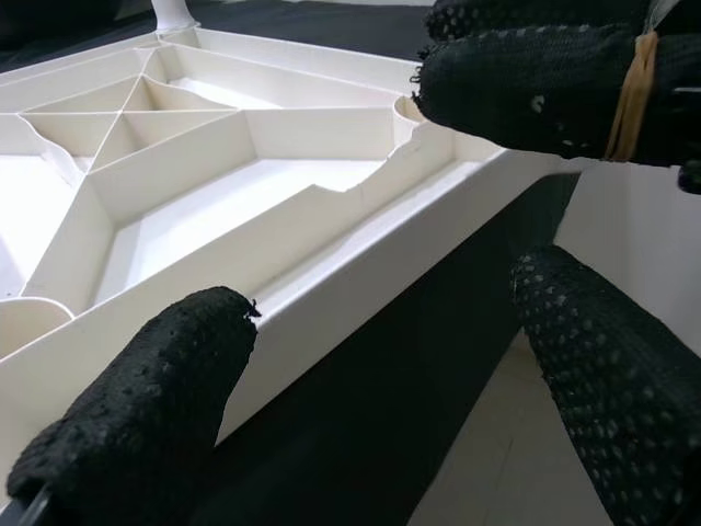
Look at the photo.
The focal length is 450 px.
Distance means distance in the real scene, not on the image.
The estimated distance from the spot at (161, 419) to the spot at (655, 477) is 6.8 cm.
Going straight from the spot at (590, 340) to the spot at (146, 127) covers 27.0 cm.
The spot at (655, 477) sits 6.1 cm from the camera.
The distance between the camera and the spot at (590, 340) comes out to 7.4 cm.
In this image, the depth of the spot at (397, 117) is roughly 22.7 cm.
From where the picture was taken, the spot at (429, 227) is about 16.2 cm away.
